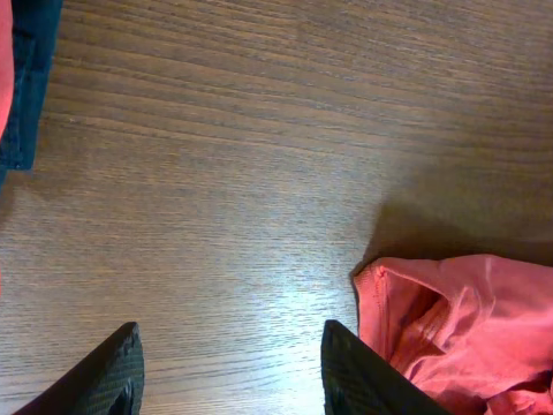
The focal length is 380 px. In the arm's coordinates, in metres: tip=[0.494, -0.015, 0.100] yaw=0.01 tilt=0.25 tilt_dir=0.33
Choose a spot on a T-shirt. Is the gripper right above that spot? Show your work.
T-shirt: pixel (476, 336)
Going straight down, the gripper lands at: (183, 197)
Gap right in the image: about 0.207 m
Gap up in the image: about -0.118 m
Image right, in the arm's axes = (cos(yaw), sin(yaw)) = (cos(0.01), sin(0.01)) = (1.000, 0.010)
Image up, in the arm's axes = (-sin(yaw), cos(yaw)) = (-0.010, 1.000)
Move = gap right * image right + gap up * image up = 0.207 * (1.000, 0.010) + (-0.118) * (-0.010, 1.000) = (0.208, -0.116) m
Goal = tip + move = (0.494, -0.015) + (0.208, -0.116) = (0.702, -0.131) m
Length of the move = sqrt(0.208^2 + (-0.116)^2) = 0.238 m
Lined up (within 0.02 m)? 0.238 >= 0.02, so no
